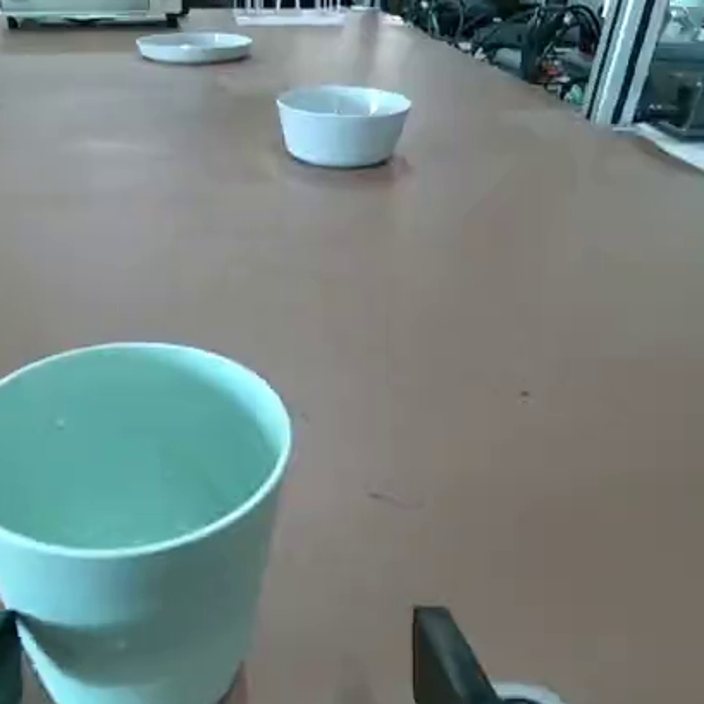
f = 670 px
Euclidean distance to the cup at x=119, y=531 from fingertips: 0.055 metres
